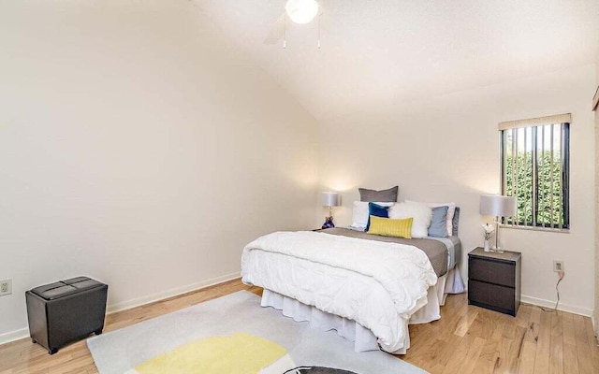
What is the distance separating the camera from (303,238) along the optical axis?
301 centimetres

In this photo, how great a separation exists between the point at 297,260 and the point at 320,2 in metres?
2.55

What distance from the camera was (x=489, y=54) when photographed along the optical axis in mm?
3092

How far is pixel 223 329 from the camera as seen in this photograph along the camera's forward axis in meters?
2.61

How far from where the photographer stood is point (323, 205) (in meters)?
5.04

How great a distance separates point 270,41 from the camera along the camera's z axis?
2.87 meters

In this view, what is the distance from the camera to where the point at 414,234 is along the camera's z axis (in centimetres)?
352

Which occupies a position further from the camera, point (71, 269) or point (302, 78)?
point (302, 78)

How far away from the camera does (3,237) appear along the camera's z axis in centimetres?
241

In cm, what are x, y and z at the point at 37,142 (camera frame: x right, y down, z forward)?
(-219, -37, 257)

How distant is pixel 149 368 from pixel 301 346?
1064 millimetres

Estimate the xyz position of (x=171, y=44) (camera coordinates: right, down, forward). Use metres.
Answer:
(-1.42, -1.59, 3.42)

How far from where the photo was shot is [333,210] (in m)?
5.23

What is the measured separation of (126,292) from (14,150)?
160cm

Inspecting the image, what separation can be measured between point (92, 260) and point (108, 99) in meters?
1.54

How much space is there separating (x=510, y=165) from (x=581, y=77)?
1.02m

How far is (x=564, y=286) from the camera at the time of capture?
120 inches

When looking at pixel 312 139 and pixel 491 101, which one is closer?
pixel 491 101

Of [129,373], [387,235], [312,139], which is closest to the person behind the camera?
[129,373]

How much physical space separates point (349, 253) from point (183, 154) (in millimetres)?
2240

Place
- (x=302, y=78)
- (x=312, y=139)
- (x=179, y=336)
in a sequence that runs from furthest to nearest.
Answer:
1. (x=312, y=139)
2. (x=302, y=78)
3. (x=179, y=336)

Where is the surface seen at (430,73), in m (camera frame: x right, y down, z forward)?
(1.53, -1.33, 3.60)

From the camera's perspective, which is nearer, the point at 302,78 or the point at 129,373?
the point at 129,373
